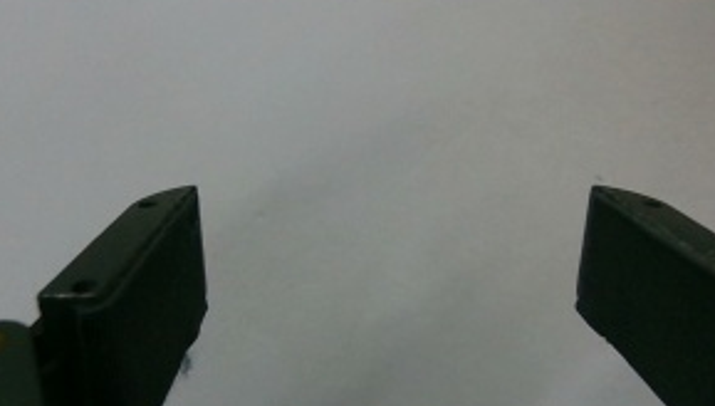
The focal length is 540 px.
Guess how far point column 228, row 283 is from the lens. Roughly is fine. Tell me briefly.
The camera is 0.17 m from point column 228, row 283.
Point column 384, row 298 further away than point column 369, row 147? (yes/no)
no
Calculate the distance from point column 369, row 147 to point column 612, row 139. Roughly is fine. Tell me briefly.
The distance is about 0.09 m.
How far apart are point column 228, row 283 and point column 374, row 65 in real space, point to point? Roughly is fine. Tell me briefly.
~0.11 m
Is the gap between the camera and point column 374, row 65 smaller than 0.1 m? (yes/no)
no
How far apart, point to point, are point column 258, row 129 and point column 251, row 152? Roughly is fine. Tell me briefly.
approx 0.01 m
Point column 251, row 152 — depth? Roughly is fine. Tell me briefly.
It's 0.20 m away.
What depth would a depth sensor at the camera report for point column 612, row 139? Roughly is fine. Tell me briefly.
Point column 612, row 139 sits about 0.19 m away.
